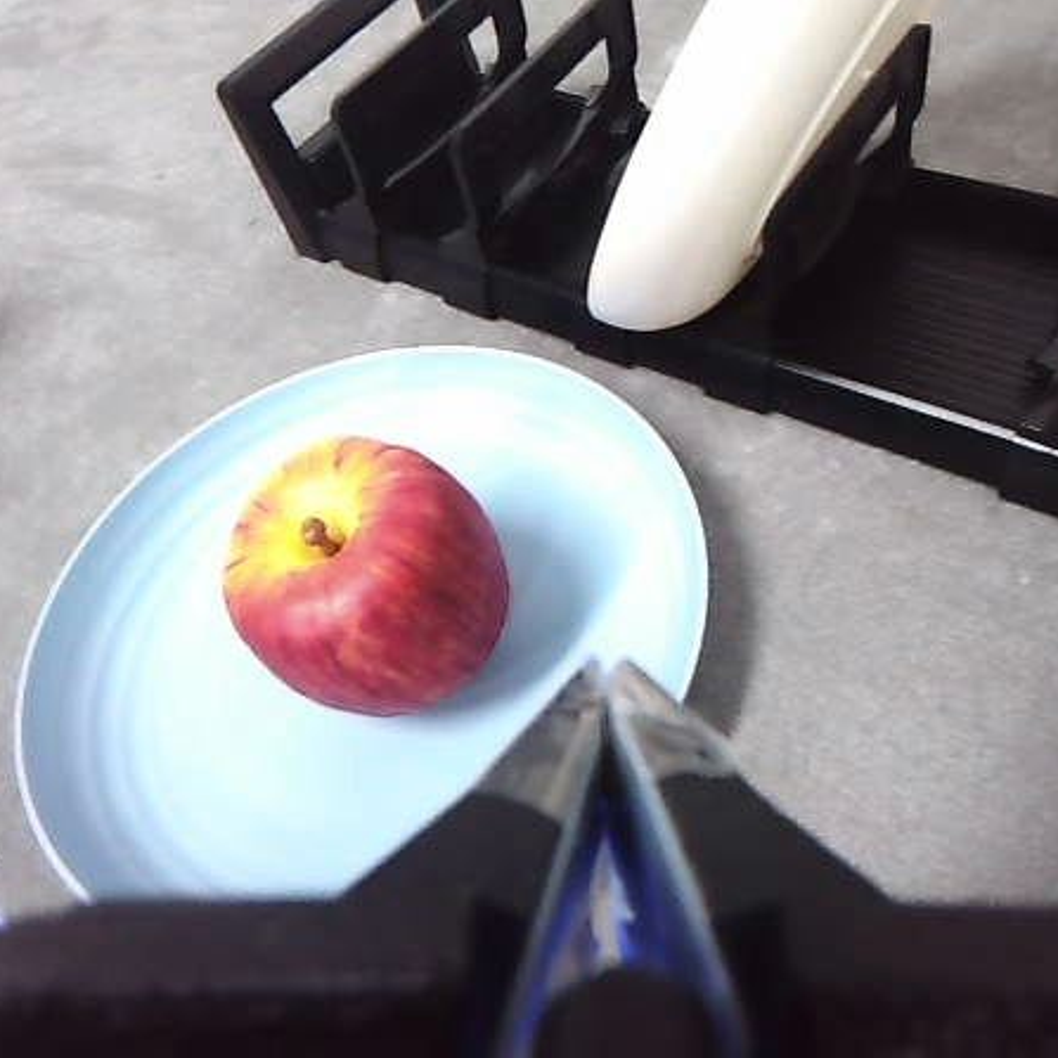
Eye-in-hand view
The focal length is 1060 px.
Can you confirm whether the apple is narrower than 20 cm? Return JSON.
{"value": true}

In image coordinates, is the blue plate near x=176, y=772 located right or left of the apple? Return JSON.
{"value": "left"}

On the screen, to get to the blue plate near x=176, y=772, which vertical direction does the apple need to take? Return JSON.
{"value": "down"}

